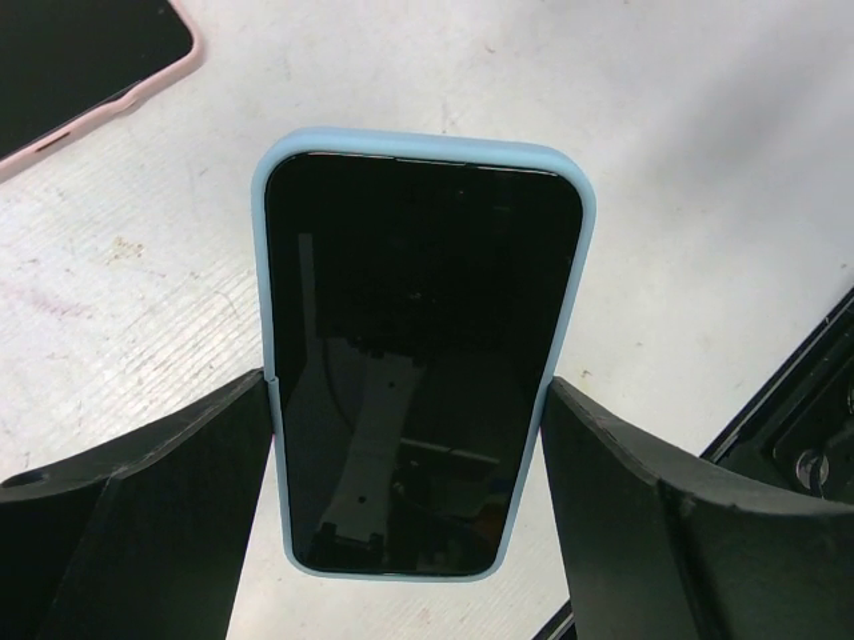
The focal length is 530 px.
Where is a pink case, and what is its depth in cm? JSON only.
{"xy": [167, 76], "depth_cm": 28.6}
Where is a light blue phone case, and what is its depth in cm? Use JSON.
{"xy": [339, 140], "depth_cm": 10.5}
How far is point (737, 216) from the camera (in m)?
0.39
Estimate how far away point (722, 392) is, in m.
0.38
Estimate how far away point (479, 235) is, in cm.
11.5
